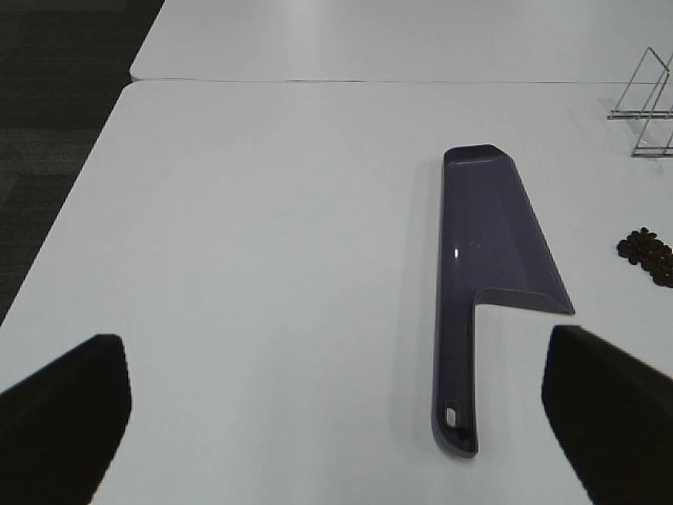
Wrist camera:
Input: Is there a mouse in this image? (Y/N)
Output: N
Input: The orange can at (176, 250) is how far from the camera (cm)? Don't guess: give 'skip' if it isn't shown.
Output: skip
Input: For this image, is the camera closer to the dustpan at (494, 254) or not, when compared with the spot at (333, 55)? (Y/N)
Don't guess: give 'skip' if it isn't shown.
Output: Y
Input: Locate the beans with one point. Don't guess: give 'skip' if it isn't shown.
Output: (651, 256)
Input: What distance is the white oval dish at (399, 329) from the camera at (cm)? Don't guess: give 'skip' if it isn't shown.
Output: skip
